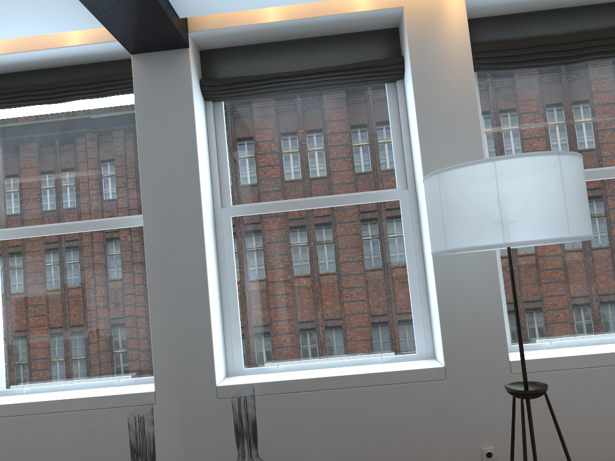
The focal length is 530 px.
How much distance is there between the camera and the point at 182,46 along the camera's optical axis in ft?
11.5

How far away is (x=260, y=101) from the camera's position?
387 cm

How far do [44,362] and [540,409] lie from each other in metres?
3.33

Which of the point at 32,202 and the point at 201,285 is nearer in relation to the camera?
the point at 201,285

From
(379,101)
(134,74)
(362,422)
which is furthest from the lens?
(379,101)

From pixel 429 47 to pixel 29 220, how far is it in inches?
121

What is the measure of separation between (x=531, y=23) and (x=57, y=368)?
4.12 metres

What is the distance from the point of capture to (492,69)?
3715 millimetres

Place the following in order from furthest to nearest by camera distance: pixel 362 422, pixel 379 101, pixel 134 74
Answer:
pixel 379 101 > pixel 134 74 > pixel 362 422

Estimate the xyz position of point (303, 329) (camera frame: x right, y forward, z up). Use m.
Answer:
(-0.03, 3.69, -0.69)

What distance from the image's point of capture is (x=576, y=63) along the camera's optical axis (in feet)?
12.3

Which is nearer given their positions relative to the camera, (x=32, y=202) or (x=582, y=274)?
(x=582, y=274)

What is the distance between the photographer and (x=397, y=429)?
328 cm

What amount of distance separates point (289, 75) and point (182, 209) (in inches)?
46.3

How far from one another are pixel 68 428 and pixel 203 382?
920 millimetres

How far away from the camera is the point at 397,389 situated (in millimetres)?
3301

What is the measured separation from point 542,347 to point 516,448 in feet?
2.33

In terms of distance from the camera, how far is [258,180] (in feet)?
12.6

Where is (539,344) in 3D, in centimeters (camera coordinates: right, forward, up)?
(156, 359, -77)

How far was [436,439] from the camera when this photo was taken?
3266 millimetres

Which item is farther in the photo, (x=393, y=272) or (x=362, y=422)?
(x=393, y=272)

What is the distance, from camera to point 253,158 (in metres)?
3.84

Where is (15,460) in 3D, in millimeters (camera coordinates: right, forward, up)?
(-1866, 3402, -1467)
